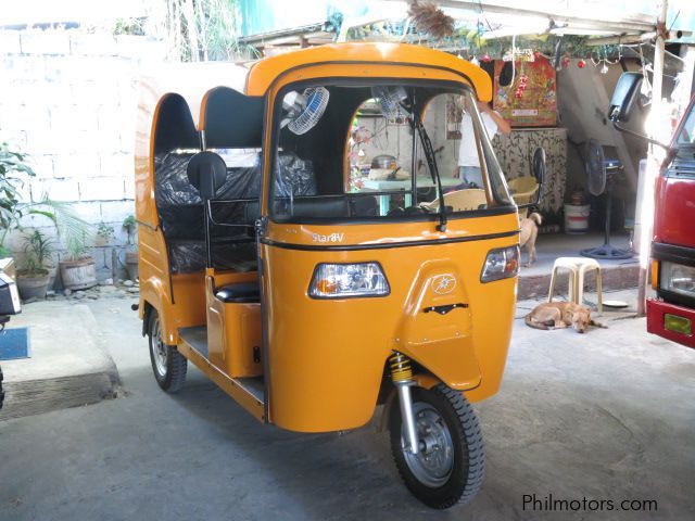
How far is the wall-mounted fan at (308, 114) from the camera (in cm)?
377.1
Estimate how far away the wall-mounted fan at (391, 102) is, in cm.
382.2
